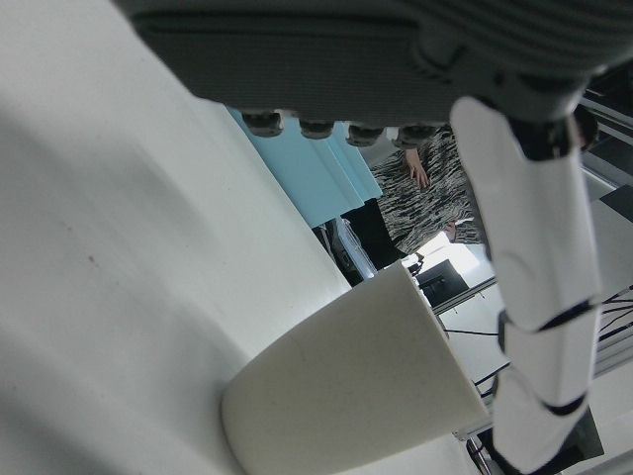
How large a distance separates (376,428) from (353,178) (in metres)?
0.509

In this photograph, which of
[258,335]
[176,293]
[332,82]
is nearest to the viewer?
[332,82]

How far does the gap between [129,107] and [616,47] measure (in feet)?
0.970

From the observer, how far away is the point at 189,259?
0.265m

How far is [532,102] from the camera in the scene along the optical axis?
0.071m

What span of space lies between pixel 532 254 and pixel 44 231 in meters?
0.165

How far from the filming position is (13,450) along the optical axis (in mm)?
117

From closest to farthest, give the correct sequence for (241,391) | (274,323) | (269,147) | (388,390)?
(388,390)
(241,391)
(274,323)
(269,147)

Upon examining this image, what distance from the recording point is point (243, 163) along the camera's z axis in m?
0.512

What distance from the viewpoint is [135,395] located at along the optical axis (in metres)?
0.168

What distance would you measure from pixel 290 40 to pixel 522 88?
38 mm

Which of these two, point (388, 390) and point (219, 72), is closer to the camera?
point (219, 72)

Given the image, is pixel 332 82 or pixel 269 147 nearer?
pixel 332 82

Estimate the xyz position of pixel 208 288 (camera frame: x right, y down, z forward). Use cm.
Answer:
(-6.5, 3.1, 26.9)

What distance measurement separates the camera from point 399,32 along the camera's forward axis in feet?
0.241

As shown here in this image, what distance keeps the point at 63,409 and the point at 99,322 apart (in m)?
0.039

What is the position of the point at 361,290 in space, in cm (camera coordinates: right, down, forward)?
(1.9, 2.5, 20.5)

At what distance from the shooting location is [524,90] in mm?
70

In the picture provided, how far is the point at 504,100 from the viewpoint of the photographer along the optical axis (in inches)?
2.90

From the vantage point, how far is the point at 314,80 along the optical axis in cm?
8.6

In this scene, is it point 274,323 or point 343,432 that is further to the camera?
point 274,323

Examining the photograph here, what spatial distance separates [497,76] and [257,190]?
0.443 m

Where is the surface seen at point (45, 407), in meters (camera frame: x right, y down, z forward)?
(-0.079, 0.050, 0.132)
